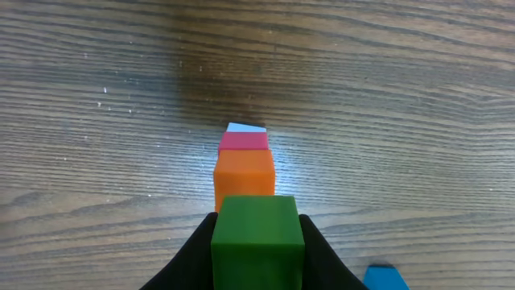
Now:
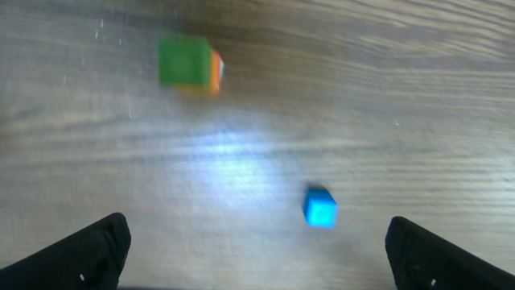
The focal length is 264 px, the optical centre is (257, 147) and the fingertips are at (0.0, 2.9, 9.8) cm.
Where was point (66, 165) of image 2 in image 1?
[77, 251]
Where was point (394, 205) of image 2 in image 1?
[477, 278]
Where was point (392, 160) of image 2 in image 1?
[479, 230]
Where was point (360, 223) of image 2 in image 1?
out of view
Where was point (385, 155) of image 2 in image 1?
[471, 225]
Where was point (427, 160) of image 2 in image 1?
out of view
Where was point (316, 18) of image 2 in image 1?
[392, 65]
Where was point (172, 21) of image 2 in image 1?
[196, 79]
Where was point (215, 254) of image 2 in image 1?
out of view
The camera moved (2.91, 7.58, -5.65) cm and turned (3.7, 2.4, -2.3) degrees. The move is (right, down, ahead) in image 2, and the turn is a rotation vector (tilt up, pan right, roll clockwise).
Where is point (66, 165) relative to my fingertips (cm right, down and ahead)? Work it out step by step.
Same point in image 1: (77, 251)
Lens distortion: small
Corrected for the turn = (77, 251) rotated by (-3.7, -2.4, 2.3) degrees = (50, 267)
Disparity in y = 267 - 165 = 102 px
Pixels from centre = 267 - 147 = 120 px
Depth = (focal length * move down - pixels from centre * move ahead) / disparity = (264 * 7.58 - 120 * (-5.65)) / 102 = (2001.12 - (-678)) / 102 = 2679.12 / 102 = 26.3 cm
Right of the camera: about -19.3 cm
Down from the camera: about 1.8 cm
From the fingertips = (right, down, depth) - fingertips = (-19.3, 1.8, 26.3) - (0.0, 2.9, 9.8) = (-19.3, -1.1, 16.5) cm
Between the fingers? no
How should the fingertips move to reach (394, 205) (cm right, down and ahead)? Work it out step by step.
Same point in image 1: (477, 278)
Lens distortion: small
Corrected for the turn = (477, 278) rotated by (-3.7, -2.4, 2.3) degrees = (460, 304)
Disparity in y = 304 - 205 = 99 px
Pixels from centre = 304 - 147 = 157 px
Depth = (focal length * move down - pixels from centre * move ahead) / disparity = (264 * 7.58 - 157 * (-5.65)) / 99 = (2001.12 - (-887.05)) / 99 = 2888.17 / 99 = 29.2 cm
Right of the camera = (x - centre x) * depth / focal length = (394 - 257) * 29.2 / 264 = 15.2 cm
Down from the camera = (y - centre y) * depth / focal length = (205 - 147) * 29.2 / 264 = 6.4 cm
From the fingertips = (right, down, depth) - fingertips = (15.2, 6.4, 29.2) - (0.0, 2.9, 9.8) = (15.2, 3.5, 19.4) cm
Between the fingers? no
